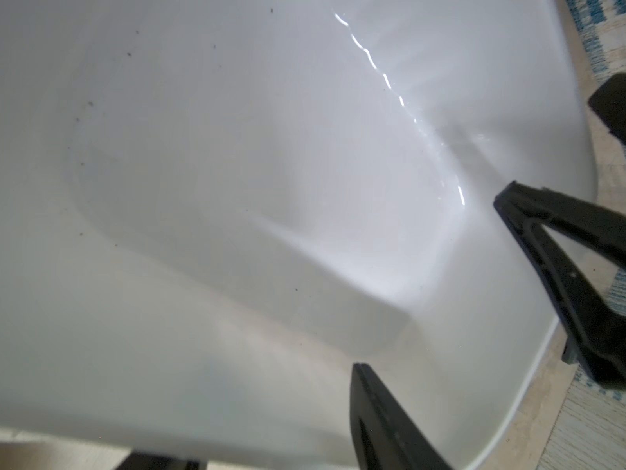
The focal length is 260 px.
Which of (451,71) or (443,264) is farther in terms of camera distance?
(443,264)

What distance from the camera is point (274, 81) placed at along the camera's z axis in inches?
4.45

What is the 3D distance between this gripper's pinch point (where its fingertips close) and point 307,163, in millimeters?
88

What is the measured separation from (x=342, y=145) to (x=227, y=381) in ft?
0.37

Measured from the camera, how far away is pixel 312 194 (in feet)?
0.44

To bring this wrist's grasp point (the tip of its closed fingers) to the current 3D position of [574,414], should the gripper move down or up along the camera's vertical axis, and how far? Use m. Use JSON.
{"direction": "down", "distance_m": 0.217}

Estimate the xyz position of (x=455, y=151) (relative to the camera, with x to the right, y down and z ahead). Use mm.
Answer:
(86, -48, 170)

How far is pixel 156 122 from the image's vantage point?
93mm

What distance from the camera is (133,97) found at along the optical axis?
88 millimetres

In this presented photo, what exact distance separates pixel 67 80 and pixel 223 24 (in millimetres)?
59

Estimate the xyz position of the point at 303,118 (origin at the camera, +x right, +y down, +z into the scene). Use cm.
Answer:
(-0.5, -5.2, 12.4)

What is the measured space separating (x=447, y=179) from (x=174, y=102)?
0.538ft

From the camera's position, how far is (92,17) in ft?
0.26

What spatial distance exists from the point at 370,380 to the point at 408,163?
0.12m

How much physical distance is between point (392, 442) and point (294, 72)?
129 millimetres

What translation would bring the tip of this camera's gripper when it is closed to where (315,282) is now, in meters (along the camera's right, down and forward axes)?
(0.011, -0.024, 0.047)

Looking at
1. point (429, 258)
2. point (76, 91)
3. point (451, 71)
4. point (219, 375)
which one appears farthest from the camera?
point (429, 258)

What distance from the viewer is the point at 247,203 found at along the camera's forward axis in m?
0.12

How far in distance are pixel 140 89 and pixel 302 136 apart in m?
0.07

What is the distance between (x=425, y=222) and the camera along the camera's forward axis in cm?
18.2

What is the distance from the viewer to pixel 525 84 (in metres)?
0.14

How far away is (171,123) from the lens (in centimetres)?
9.5

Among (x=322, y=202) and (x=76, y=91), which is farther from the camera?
(x=322, y=202)

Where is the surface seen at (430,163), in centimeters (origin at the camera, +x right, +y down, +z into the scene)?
(7.2, -4.2, 17.1)

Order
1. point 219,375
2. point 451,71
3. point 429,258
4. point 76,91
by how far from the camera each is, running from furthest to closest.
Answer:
point 429,258 > point 451,71 > point 219,375 > point 76,91

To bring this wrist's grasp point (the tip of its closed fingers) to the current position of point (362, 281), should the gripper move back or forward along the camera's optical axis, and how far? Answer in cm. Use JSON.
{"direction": "forward", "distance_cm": 6.2}

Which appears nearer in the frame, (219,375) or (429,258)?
(219,375)
